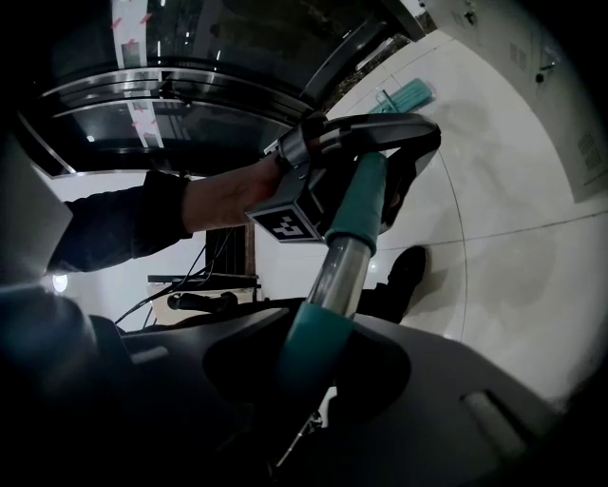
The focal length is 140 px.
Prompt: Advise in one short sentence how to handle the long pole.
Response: Grip the pole firmly around its shaft and keep its far end clear of the person's foot and the glass.

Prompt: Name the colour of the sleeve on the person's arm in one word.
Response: Black

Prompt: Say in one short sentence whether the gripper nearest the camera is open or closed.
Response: The gripper is closed around a handle with teal and metallic sections.

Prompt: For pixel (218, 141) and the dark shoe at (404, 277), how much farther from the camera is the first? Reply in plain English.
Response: The front-to-back separation from the dark shoe at (404, 277) back to pixel (218, 141) is 0.721 m.

